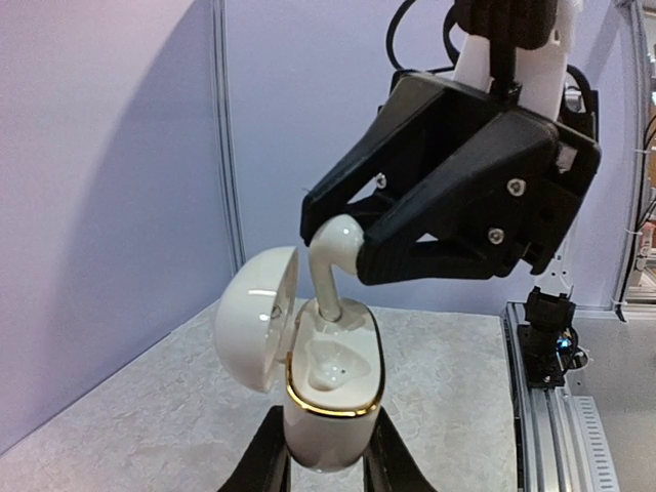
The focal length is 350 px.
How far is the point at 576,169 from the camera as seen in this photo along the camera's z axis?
10.8 centimetres

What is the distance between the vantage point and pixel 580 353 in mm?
523

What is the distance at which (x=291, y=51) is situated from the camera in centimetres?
77.5

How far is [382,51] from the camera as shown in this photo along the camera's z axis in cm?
69.9

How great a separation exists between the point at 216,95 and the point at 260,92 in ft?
0.424

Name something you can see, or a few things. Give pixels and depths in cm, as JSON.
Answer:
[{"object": "white charging case", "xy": [325, 405], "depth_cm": 6.4}, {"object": "white earbud", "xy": [334, 259], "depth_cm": 9.3}, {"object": "metal rail", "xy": [543, 410], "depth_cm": 42.0}]

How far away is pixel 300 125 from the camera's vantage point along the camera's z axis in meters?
0.823

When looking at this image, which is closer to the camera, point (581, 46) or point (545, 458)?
point (545, 458)

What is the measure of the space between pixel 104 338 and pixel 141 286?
14.4 cm

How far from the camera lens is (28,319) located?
422 millimetres

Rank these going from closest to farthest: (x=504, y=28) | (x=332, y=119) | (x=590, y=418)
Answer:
(x=504, y=28)
(x=590, y=418)
(x=332, y=119)

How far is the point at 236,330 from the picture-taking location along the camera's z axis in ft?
0.252

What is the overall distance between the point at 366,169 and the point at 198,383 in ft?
1.904

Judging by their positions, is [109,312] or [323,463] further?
[109,312]

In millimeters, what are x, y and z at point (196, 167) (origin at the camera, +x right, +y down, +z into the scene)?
(-322, -183, 822)

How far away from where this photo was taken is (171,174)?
2.445ft

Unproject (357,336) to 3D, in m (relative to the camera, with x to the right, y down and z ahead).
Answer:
(0.008, 0.023, 0.080)

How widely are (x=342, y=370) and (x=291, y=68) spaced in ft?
2.798
